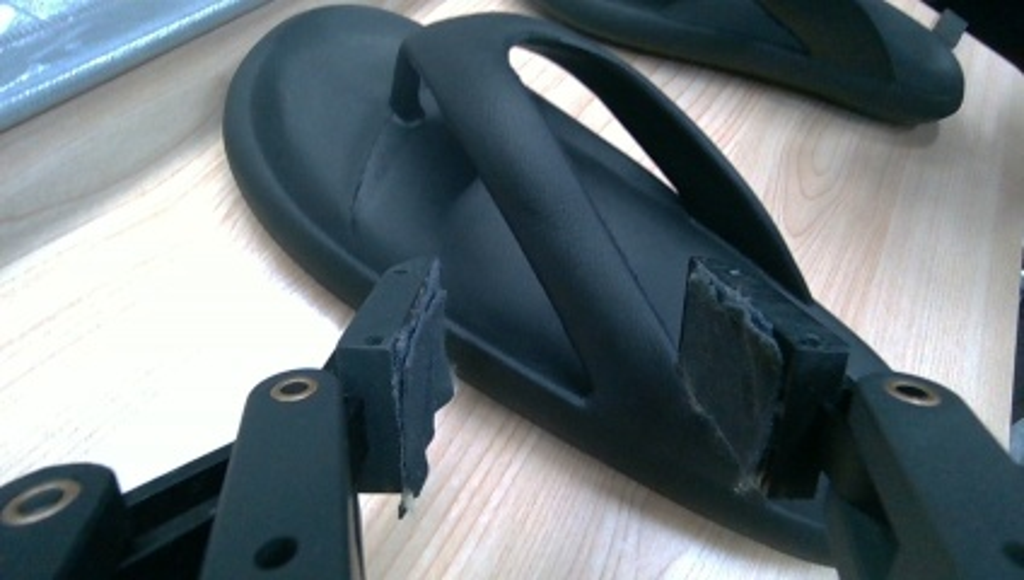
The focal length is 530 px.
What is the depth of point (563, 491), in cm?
16.8
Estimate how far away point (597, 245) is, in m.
0.145
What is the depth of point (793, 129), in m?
0.284
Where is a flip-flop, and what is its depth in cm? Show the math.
Pixel: (404, 158)
Endpoints: (483, 390), (670, 103)
Size in pixels = √((670 − 483)² + (390 − 103)²) = 343 px
True size ≈ 11.9 cm
Distance = focal length × true size / size in pixels = 530 × 11.9 / 343 = 18.4 cm
